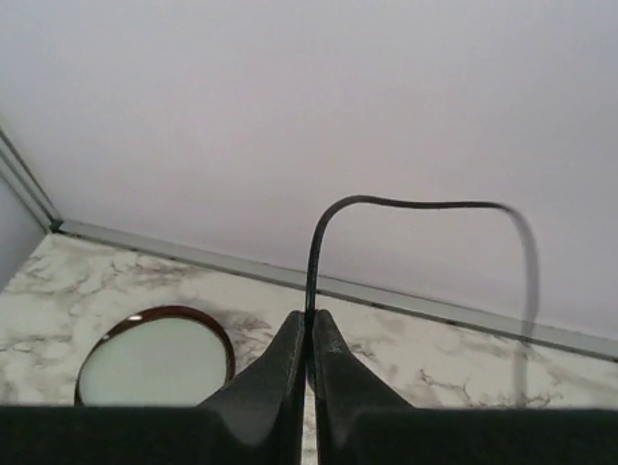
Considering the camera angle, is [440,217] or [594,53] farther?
[440,217]

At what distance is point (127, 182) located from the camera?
2.536ft

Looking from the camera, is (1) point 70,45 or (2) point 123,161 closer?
(1) point 70,45

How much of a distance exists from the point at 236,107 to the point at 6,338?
488 mm

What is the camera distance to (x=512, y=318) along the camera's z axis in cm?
66.9

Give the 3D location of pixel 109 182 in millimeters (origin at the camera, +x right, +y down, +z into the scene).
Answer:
(-294, -73, 790)

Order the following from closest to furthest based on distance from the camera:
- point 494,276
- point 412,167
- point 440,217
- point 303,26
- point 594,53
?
point 594,53 → point 303,26 → point 412,167 → point 440,217 → point 494,276

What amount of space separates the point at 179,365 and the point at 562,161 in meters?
0.492

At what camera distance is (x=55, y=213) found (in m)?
0.915

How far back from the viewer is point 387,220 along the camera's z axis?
632 mm

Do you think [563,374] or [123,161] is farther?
[123,161]

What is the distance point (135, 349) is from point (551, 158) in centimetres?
53.6

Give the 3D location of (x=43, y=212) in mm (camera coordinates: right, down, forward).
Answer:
(-446, -33, 897)

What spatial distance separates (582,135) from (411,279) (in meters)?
0.303

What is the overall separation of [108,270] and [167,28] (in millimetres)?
413

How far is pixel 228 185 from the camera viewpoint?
0.692m

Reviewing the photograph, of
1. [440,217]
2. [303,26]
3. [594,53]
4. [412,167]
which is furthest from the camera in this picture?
[440,217]

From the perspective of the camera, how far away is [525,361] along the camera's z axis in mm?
623

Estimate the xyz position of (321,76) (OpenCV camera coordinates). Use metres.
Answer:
(0.012, -0.148, 0.512)

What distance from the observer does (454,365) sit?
24.90 inches

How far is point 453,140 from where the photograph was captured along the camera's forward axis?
0.512 m

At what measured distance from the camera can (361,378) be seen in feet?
0.308

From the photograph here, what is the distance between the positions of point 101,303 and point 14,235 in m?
0.229
